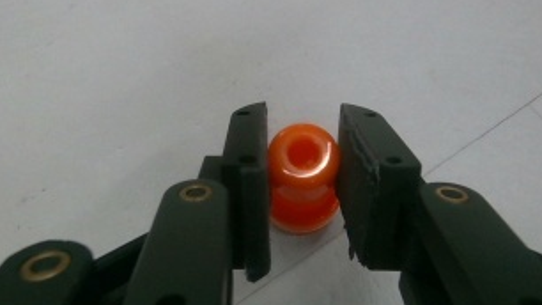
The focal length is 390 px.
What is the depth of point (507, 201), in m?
0.124
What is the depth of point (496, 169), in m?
0.127
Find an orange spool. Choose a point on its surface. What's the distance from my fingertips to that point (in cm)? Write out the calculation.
Where the fingertips would meet: at (293, 157), depth ~ 10.8 cm
Orange spool: at (303, 149), depth ~ 10.7 cm
Forward = object depth - fingertip depth = 10.7 - 10.8 = -0.1 cm
Right of the fingertips ~ 0.3 cm
Down from the fingertips ~ -0.2 cm
Straight-line distance = sqrt(forward**2 + right**2 + down**2) = sqrt((-0.1)**2 + 0.3**2 + (-0.2)**2) = 0.4 cm
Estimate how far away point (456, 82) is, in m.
0.140
